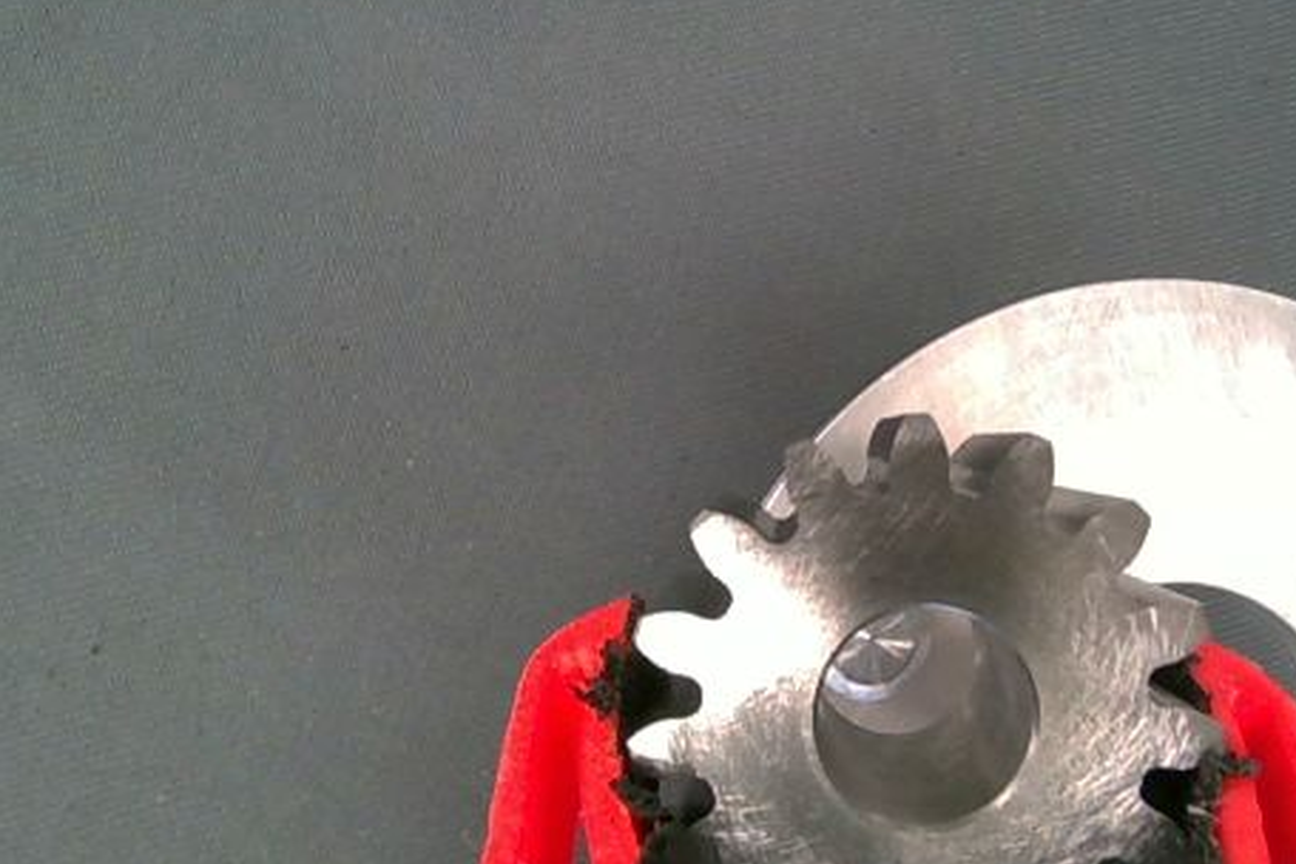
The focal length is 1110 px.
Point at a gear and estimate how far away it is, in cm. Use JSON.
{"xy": [927, 734], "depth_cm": 8.5}
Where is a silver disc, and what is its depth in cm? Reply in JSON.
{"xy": [1206, 402], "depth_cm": 14.9}
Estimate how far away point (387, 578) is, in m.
0.144
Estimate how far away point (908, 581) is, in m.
0.077
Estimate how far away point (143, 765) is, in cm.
13.8
